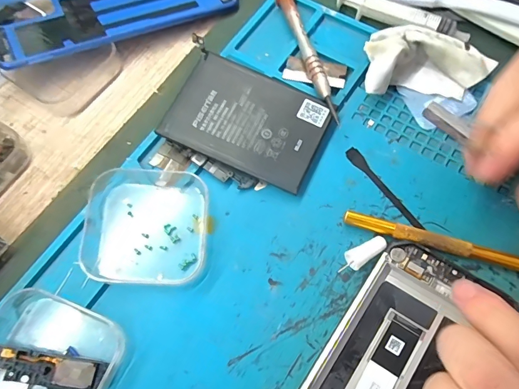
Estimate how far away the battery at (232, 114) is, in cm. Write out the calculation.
Edges: (179, 91), (317, 151)
Real size ≈ 8.9 cm
Size in the image = √((317 − 179)² + (151 − 91)²) = 150 px
Focal length ≈ 380 px
Depth = focal length × real size / size in the image = 380 × 8.9 / 150 = 22.5 cm
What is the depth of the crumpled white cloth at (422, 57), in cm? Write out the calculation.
Edges: (366, 56), (497, 64)
Real size ≈ 8.2 cm
Size in the image = √((497 − 366)² + (64 − 56)²) = 131 px
Depth = focal length × real size / size in the image = 380 × 8.2 / 131 = 23.8 cm
